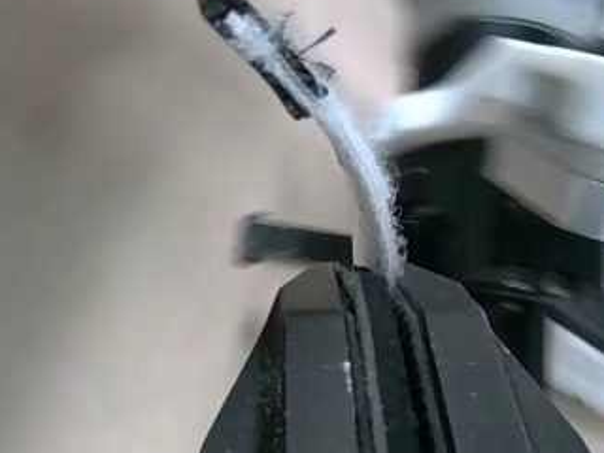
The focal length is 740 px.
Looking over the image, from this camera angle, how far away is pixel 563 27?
6.89 inches

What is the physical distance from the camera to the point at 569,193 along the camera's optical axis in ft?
0.39

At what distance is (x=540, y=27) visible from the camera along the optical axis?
180 mm

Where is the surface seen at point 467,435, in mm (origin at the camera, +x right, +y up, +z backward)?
(14, -17, -62)

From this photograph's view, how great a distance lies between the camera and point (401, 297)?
79 millimetres

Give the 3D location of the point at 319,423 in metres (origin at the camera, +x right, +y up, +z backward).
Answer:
(0.001, -0.017, -0.063)

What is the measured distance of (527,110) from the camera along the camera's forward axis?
120 millimetres

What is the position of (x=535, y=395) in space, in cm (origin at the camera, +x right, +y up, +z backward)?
(2.2, -1.6, -6.9)

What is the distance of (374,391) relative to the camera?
67 millimetres

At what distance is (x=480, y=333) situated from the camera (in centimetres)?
7.3

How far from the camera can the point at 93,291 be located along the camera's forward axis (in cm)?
18.6

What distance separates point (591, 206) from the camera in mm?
117
